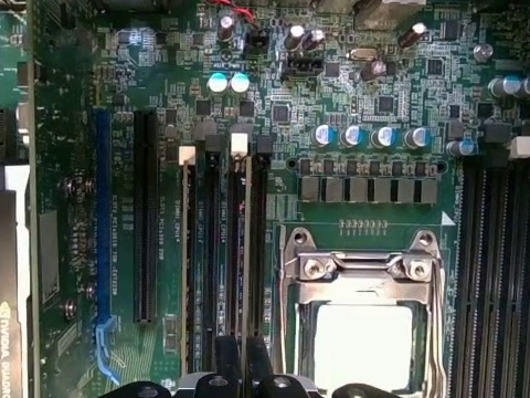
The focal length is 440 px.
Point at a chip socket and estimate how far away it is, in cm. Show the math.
Position in the image: (363, 321)
Edges: (297, 317), (442, 320)
Size in the image = √((442 − 297)² + (320 − 317)²) = 145 px
Real size ≈ 6.5 cm
Depth = focal length × real size ÷ size in the image = 440 × 6.5 ÷ 145 = 19.7 cm
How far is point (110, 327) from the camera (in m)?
0.191
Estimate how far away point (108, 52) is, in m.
0.185
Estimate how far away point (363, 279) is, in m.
0.188
